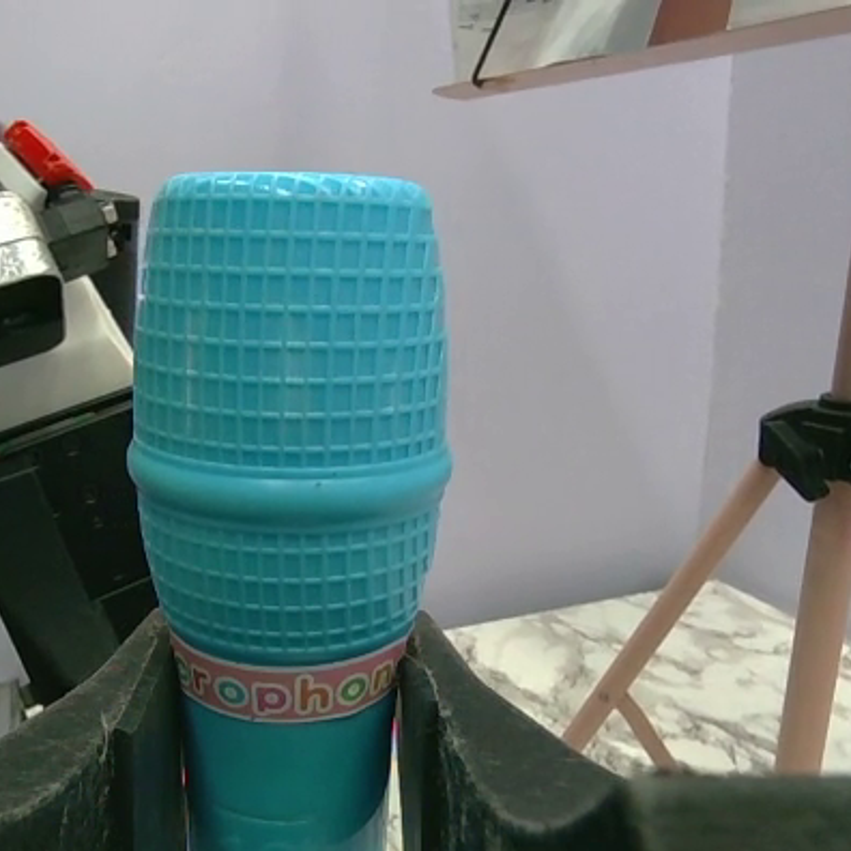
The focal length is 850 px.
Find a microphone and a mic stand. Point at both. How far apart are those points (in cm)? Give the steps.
Microphone: pixel (291, 456), depth ≈ 9.6 cm
Mic stand: pixel (843, 450), depth ≈ 32.0 cm
Gap in the image plane ≈ 20.0 cm
Depth gap = 32.0 − 9.6 = 22.4 cm
Distance = √(gap in the image plane² + depth gap²) = √(20.0² + 22.4²) = 30.0 cm
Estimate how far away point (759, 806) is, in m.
0.03
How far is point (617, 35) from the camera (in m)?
0.30
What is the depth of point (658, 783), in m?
0.04
